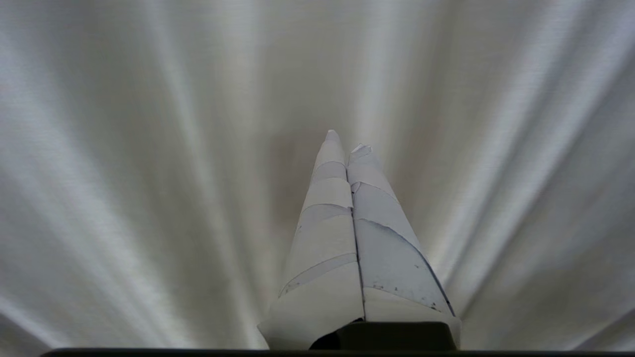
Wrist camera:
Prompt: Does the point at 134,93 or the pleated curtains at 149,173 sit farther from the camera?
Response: the pleated curtains at 149,173

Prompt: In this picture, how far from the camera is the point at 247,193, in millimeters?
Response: around 240mm

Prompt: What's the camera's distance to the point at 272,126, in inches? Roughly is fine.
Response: around 8in

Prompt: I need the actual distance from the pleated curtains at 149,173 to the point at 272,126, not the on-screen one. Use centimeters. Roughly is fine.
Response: around 9cm

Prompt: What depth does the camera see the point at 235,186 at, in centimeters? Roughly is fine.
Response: around 24cm

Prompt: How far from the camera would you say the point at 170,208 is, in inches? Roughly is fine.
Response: around 9in

